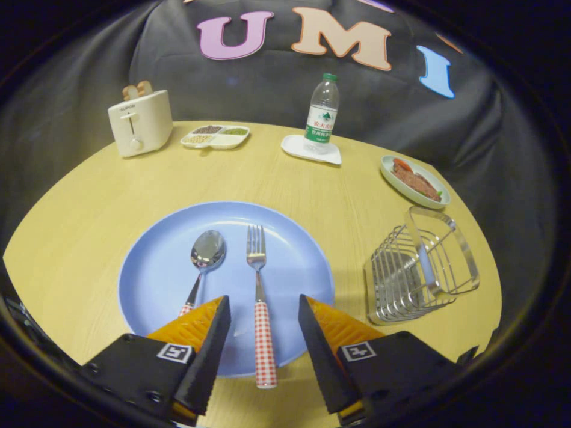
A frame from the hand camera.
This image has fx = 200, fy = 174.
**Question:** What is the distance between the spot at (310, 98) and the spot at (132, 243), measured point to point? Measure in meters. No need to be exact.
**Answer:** Looks like 0.68m.

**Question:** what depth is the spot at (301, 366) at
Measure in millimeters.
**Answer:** Around 119mm.

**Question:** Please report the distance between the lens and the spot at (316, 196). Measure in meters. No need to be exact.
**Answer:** 0.32m, roughly.

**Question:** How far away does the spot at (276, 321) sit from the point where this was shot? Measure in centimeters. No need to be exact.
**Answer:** Close to 15cm.

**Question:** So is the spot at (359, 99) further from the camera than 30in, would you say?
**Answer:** No

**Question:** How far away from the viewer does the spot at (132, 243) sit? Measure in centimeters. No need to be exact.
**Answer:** Somewhere near 19cm.

